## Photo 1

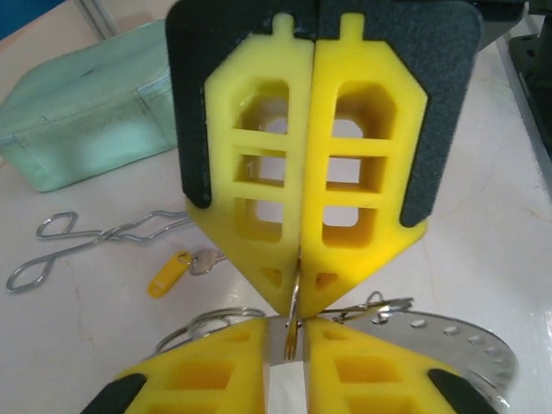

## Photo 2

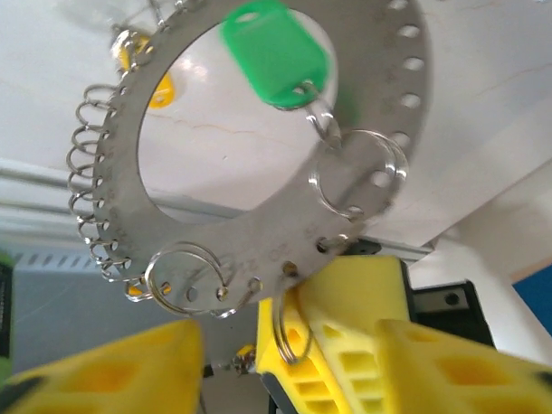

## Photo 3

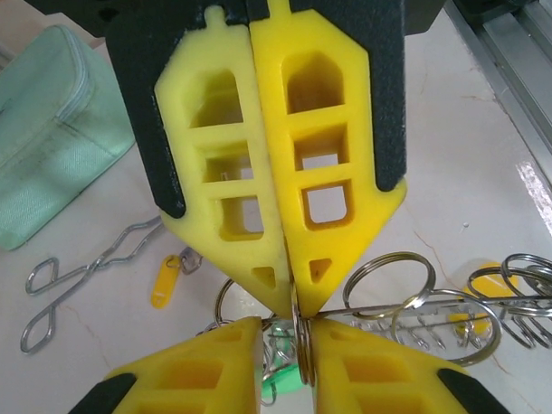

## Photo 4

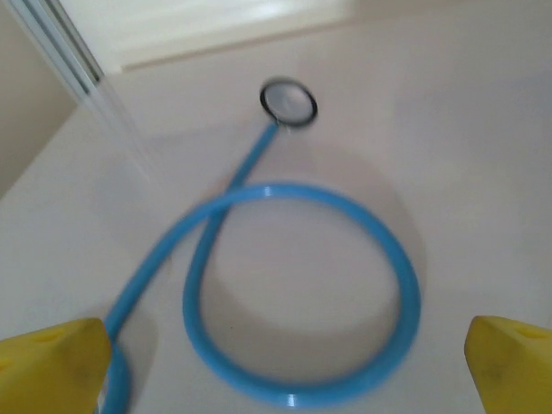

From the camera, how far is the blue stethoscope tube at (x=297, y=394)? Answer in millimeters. 137 mm
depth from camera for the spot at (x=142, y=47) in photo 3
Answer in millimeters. 63 mm
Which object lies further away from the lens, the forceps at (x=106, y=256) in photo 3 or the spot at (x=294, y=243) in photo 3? The forceps at (x=106, y=256) in photo 3
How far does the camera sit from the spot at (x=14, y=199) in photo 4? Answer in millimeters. 296 mm
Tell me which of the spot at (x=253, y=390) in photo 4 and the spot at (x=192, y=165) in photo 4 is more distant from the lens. The spot at (x=192, y=165) in photo 4
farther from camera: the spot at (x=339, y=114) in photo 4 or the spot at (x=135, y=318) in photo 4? The spot at (x=339, y=114) in photo 4
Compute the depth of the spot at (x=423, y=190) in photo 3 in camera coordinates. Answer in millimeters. 255 mm
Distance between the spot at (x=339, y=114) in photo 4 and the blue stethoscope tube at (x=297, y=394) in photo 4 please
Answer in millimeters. 198 mm
